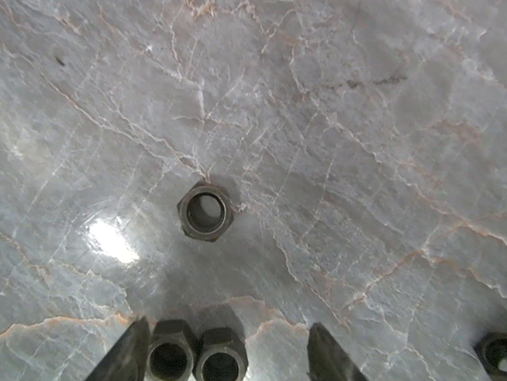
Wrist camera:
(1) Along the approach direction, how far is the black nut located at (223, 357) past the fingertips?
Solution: 0.007 m
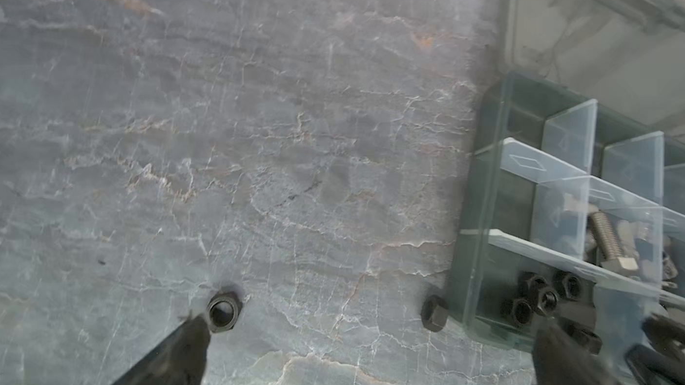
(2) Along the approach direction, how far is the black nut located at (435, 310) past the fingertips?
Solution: 0.104 m
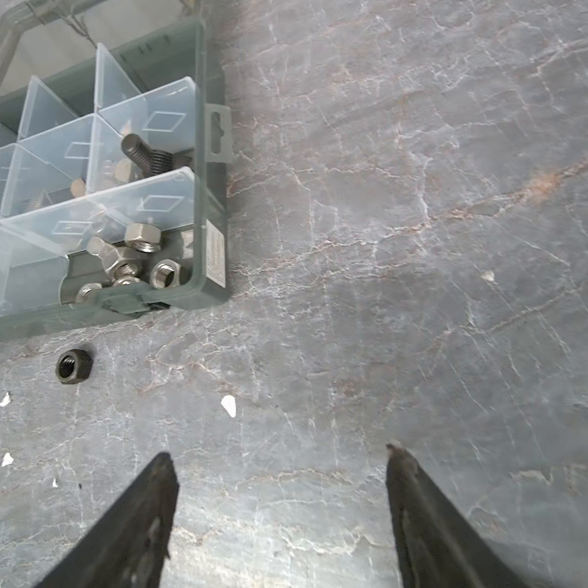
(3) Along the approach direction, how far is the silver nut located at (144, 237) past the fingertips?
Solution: 0.157 m
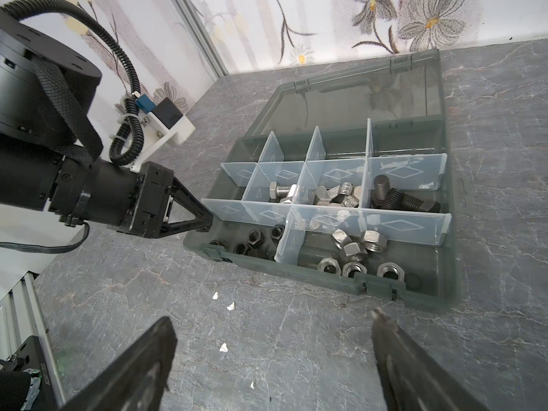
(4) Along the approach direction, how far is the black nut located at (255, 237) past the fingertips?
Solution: 0.206 m
